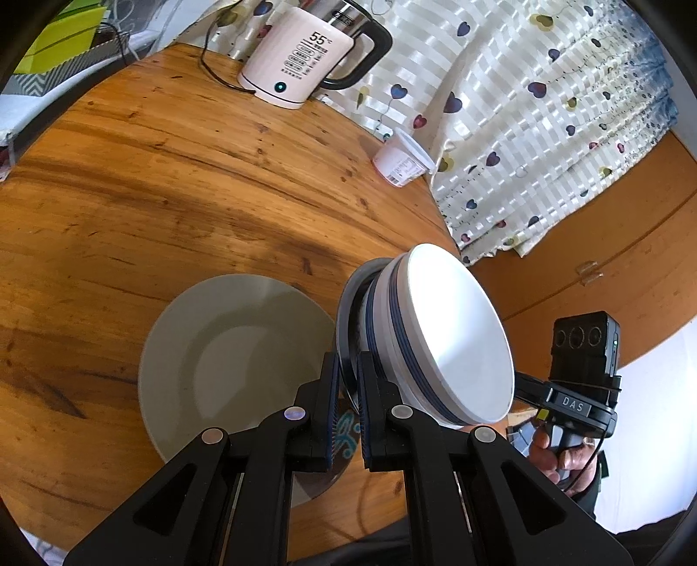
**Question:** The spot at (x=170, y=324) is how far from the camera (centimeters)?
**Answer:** 12.3 cm

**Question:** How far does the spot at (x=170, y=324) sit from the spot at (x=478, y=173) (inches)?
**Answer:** 41.5 in

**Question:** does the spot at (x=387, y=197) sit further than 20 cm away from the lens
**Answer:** yes

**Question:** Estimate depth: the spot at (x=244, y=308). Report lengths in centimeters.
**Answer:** 16.4 cm

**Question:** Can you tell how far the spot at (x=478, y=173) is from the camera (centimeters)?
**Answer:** 85.7 cm

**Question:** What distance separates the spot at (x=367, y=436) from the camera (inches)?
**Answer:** 2.8 in

